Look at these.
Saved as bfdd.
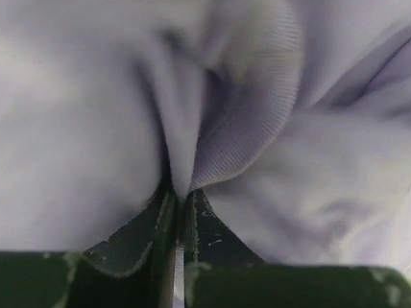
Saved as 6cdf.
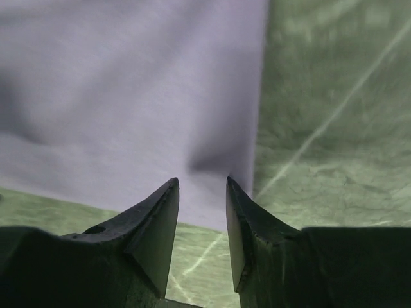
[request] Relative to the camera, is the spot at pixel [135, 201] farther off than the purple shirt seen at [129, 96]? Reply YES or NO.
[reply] YES
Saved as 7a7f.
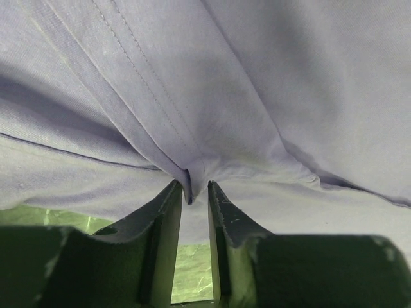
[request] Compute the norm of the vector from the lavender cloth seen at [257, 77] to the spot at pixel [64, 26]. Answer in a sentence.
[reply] The direct distance between the lavender cloth seen at [257, 77] and the spot at pixel [64, 26] works out to 9.4 centimetres.
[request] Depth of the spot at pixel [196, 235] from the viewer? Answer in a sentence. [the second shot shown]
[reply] The camera depth at the spot at pixel [196, 235] is 23.4 centimetres.
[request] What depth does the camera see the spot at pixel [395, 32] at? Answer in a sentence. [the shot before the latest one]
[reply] The distance between the lens and the spot at pixel [395, 32] is 9.8 centimetres.
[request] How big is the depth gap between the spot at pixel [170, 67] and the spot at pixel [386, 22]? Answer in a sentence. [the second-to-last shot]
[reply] The camera's distance to the spot at pixel [170, 67] is greater than its distance to the spot at pixel [386, 22] by 2.8 centimetres.
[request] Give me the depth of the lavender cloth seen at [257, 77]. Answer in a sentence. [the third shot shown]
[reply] The camera depth at the lavender cloth seen at [257, 77] is 13.4 centimetres.
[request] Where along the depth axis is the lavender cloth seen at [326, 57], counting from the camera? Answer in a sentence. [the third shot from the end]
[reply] The distance from the camera to the lavender cloth seen at [326, 57] is 13.5 centimetres.
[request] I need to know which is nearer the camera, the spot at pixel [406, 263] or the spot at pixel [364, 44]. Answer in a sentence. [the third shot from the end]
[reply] Comparing the spot at pixel [406, 263] with the spot at pixel [364, 44], the nearer to the camera is the spot at pixel [364, 44].
